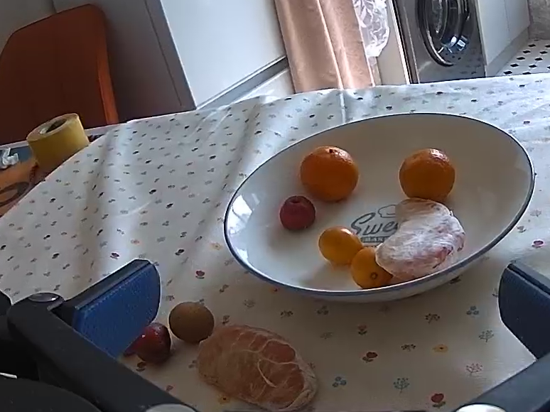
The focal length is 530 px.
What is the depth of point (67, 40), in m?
1.219
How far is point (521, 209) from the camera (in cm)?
28.5
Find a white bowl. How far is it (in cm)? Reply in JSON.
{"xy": [511, 153], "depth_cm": 35.0}
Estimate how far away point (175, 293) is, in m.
0.352
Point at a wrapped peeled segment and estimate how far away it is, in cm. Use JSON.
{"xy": [422, 238], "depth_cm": 29.7}
